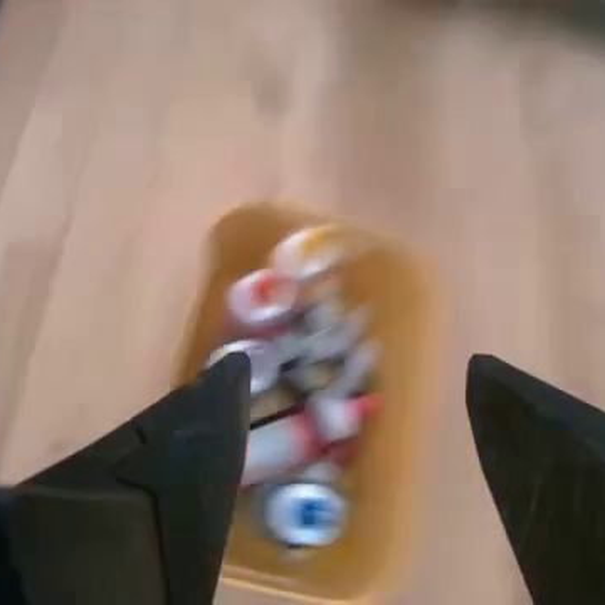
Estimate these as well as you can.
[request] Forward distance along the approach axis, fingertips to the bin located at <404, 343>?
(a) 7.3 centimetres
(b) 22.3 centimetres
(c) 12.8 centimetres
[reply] (b) 22.3 centimetres
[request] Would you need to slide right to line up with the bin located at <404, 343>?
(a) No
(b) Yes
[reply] (b) Yes
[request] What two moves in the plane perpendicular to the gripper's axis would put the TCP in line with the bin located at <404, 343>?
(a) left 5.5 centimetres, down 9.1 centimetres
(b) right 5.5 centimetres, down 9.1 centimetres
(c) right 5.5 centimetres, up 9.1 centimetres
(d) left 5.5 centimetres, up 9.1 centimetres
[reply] (b) right 5.5 centimetres, down 9.1 centimetres
